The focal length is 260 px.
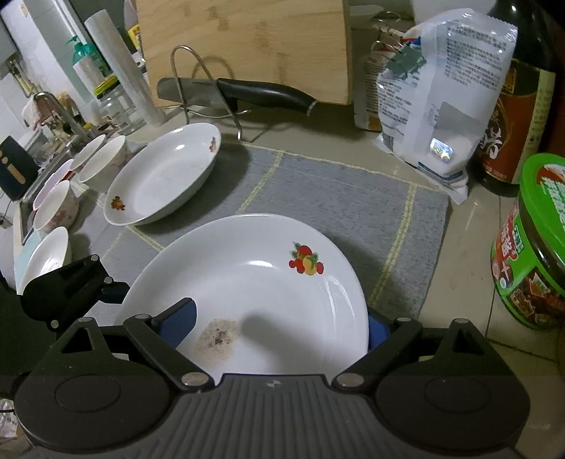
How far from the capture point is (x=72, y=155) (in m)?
0.906

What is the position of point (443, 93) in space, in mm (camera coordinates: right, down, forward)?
(128, -111, 143)

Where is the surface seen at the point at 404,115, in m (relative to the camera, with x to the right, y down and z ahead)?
(0.112, -0.107, 0.186)

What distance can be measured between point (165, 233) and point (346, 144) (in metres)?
0.219

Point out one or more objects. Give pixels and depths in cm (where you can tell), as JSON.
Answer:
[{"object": "wooden cutting board", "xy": [247, 46], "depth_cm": 23.5}, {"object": "dark bottle", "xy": [519, 106]}, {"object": "grey mat", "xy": [335, 198], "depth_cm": 22.4}, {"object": "tiled kitchen counter", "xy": [459, 254], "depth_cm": 16.0}, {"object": "green-lidded jar", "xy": [537, 254]}, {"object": "clipped bag", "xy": [445, 88], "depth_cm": 13.9}]

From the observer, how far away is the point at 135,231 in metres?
0.290

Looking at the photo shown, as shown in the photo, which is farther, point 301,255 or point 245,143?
point 245,143

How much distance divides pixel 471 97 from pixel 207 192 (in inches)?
10.63

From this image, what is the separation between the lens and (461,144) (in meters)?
0.156

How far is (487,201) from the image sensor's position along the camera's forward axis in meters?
0.173

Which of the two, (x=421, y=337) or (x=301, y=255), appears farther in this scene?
(x=301, y=255)

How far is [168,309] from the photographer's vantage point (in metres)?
0.114

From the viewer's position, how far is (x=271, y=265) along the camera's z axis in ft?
0.565

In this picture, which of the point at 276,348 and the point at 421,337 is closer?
the point at 421,337

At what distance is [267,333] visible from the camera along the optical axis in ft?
0.497

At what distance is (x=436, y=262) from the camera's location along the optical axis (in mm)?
163

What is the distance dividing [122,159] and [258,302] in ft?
1.107

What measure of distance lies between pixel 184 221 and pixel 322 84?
20.1 cm
